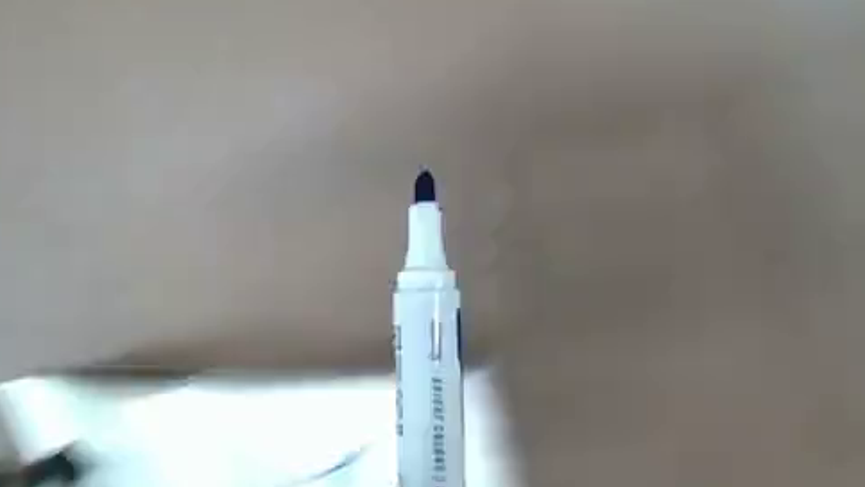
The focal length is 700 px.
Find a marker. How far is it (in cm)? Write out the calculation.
Location: (428, 360)
Opposite edges: (398, 454), (463, 452)
Apparent span = √((463 - 398)² + (454 - 452)²) = 65 px
Physical span ≈ 1.3 cm
Depth = focal length · physical span / apparent span = 700 · 1.3 / 65 = 14.0 cm
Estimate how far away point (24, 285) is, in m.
0.36
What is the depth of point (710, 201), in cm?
22.2
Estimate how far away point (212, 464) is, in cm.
35.5
